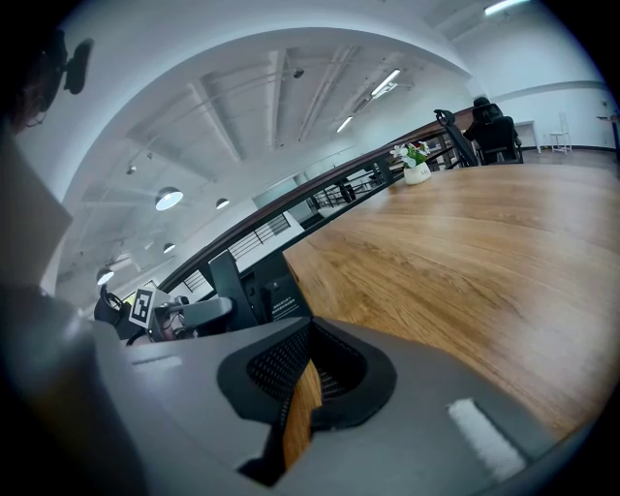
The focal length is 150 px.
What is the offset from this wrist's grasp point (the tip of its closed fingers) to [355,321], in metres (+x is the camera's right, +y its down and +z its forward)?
(0.067, 0.053, 0.083)

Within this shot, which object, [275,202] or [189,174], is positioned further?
[189,174]

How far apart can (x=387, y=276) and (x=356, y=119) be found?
6.511 metres

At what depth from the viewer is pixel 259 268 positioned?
29.3 centimetres

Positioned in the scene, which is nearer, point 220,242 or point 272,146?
point 220,242

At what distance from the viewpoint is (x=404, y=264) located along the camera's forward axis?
0.229 metres

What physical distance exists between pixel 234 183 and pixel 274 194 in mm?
1508

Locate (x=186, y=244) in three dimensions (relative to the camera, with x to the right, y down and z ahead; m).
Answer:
(-4.685, -0.034, 4.489)

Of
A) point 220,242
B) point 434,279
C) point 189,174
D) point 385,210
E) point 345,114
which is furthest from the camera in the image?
point 345,114

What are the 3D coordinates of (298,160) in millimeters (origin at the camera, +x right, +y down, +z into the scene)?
(-527, -3272, 5172)

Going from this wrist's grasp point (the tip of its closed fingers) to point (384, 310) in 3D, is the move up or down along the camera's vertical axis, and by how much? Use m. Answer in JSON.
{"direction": "down", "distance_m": 0.036}

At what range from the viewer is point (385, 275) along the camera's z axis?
235 millimetres

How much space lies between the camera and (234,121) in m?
2.775

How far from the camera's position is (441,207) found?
0.999ft

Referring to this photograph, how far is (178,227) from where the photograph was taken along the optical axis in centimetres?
427.7

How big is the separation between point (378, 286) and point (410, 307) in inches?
2.62

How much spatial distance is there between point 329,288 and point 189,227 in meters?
6.244

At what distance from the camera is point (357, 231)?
455mm

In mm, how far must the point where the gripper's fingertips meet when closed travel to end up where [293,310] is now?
112

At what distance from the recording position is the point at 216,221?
482.4 cm

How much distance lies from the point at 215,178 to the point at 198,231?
2.041 meters

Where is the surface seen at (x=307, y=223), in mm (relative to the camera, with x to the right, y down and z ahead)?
(-174, -772, 5049)

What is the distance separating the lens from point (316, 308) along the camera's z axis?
25.1cm

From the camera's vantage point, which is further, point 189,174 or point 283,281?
point 189,174

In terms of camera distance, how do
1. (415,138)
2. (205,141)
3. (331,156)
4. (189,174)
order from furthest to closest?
1. (331,156)
2. (189,174)
3. (205,141)
4. (415,138)

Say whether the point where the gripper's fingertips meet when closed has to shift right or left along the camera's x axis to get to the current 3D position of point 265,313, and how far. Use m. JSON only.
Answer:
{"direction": "left", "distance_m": 0.068}

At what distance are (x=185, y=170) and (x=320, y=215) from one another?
4.561 metres
